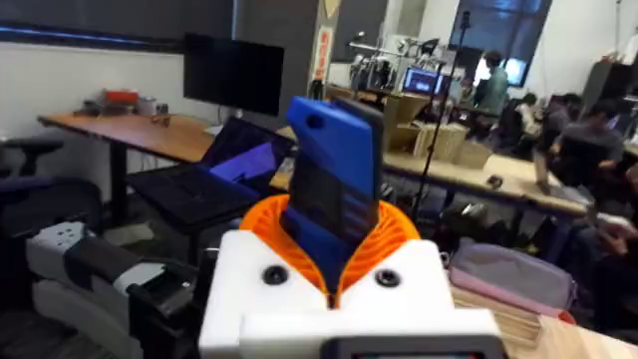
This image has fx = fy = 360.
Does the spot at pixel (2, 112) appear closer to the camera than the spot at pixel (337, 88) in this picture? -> yes
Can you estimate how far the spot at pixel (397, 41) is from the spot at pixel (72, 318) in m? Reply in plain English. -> The estimated distance from the spot at pixel (397, 41) to the spot at pixel (72, 318) is 5.9 m.
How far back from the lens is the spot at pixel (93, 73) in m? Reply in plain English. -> Seen from the camera, the spot at pixel (93, 73) lies at a depth of 2.0 m.
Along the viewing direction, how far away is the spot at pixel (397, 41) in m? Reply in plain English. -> Along the camera's viewing axis, the spot at pixel (397, 41) is 5.7 m out.
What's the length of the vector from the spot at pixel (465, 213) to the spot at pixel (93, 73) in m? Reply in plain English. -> The spot at pixel (465, 213) and the spot at pixel (93, 73) are 2.6 m apart.
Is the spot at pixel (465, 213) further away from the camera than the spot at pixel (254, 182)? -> yes
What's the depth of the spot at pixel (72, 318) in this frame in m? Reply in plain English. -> The image puts the spot at pixel (72, 318) at a depth of 0.5 m.
